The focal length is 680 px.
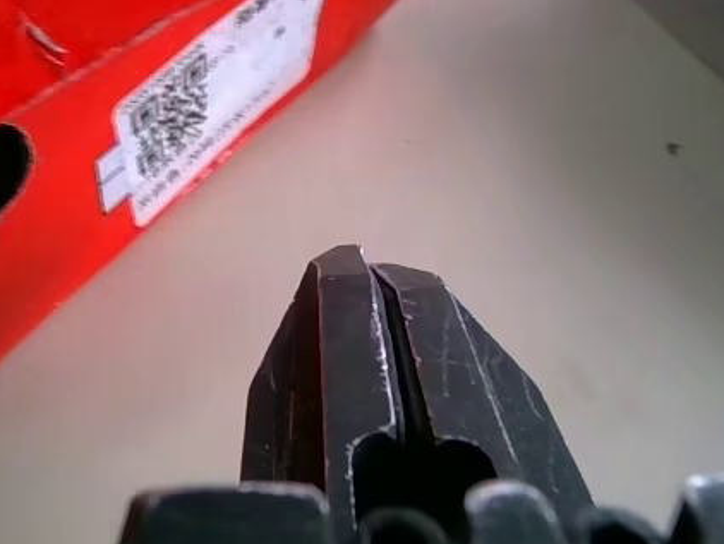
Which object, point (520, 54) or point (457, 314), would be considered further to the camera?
point (520, 54)

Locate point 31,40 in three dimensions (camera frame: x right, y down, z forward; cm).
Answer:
(-4.9, -3.4, 9.5)

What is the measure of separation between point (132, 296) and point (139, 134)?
0.036m

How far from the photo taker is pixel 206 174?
0.541 feet

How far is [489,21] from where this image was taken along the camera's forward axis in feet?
0.717

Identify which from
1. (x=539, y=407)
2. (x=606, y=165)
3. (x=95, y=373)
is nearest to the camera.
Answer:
(x=539, y=407)

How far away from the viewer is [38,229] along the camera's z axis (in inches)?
4.86

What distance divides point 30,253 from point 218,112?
2.07 inches

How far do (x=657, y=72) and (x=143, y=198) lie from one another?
0.564 ft

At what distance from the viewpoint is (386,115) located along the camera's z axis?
186mm

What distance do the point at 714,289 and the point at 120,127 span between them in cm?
15.5

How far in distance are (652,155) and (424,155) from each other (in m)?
0.073

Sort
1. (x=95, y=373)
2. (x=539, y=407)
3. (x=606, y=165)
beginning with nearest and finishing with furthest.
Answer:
(x=539, y=407), (x=95, y=373), (x=606, y=165)

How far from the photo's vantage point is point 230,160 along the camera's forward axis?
0.169 meters

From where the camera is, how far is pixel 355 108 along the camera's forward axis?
18.5 centimetres

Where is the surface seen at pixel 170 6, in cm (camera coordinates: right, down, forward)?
(-3.4, -4.7, 11.5)

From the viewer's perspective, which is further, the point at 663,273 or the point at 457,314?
the point at 663,273

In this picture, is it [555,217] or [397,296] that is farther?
[555,217]

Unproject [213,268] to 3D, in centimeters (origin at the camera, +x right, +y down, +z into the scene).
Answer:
(-3.4, -0.1, 15.2)

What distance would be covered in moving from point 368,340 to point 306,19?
11.2 cm

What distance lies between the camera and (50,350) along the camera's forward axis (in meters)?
0.136

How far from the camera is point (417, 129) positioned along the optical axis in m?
0.187

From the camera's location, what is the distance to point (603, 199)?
0.628 feet
